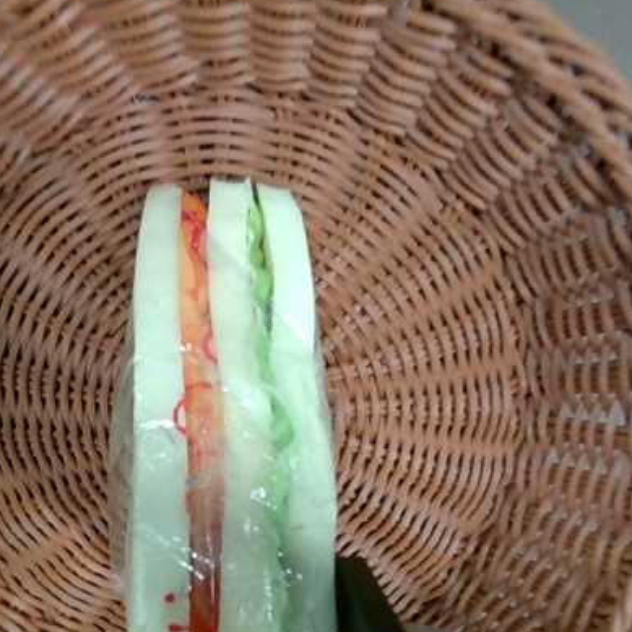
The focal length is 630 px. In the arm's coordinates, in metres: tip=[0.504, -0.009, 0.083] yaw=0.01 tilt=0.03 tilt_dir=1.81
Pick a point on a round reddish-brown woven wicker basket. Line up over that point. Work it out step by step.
Round reddish-brown woven wicker basket: at (522, 316)
Going straight down, the gripper lands at: (182, 575)
Offset right in the image ≈ 0.116 m
Offset up in the image ≈ 0.063 m
Image right, in the arm's axes = (cos(yaw), sin(yaw)) = (cos(0.01), sin(0.01)) = (1.000, 0.010)
Image up, in the arm's axes = (-sin(yaw), cos(yaw)) = (-0.010, 1.000)
Move = offset right · image right + offset up · image up = 0.116 · (1.000, 0.010) + 0.063 · (-0.010, 1.000) = (0.115, 0.064) m
New position = tip + move = (0.504, -0.009) + (0.115, 0.064) = (0.619, 0.055) m
Length of the move = √(0.115² + 0.064²) = 0.132 m
Lined up before the move (within 0.02 m)? 0.132 ≥ 0.02, so no
